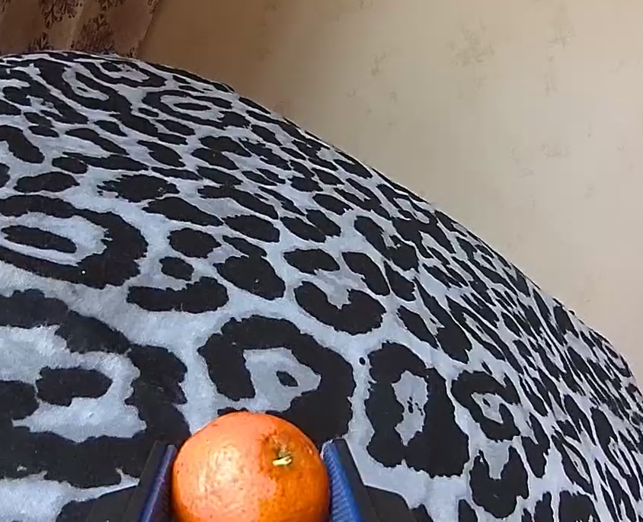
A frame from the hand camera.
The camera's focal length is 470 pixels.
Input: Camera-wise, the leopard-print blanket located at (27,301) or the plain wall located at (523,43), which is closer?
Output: the leopard-print blanket
